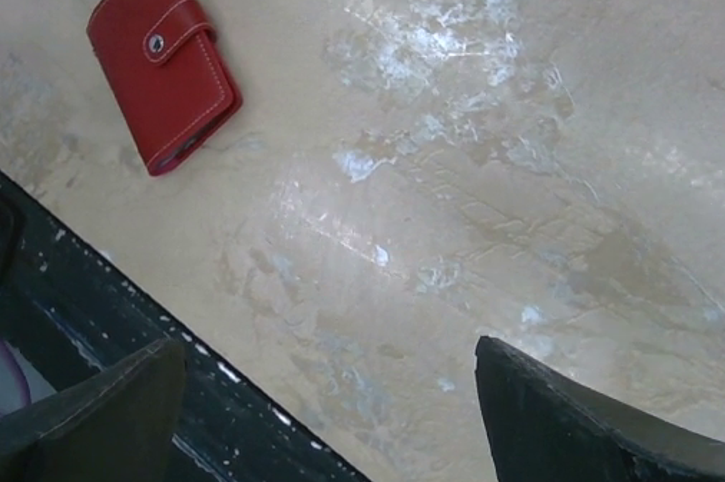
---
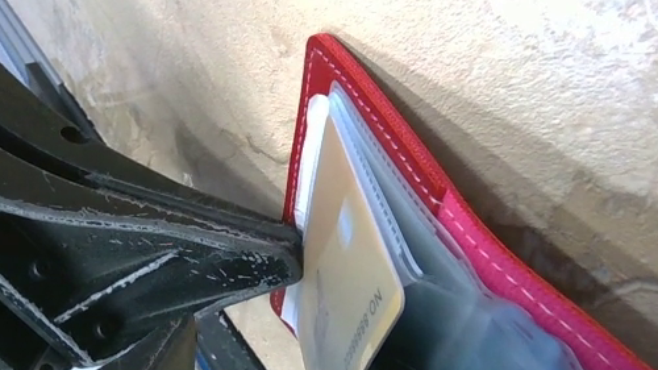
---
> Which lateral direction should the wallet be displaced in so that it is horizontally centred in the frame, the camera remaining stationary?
left
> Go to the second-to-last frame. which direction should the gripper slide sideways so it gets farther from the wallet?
right
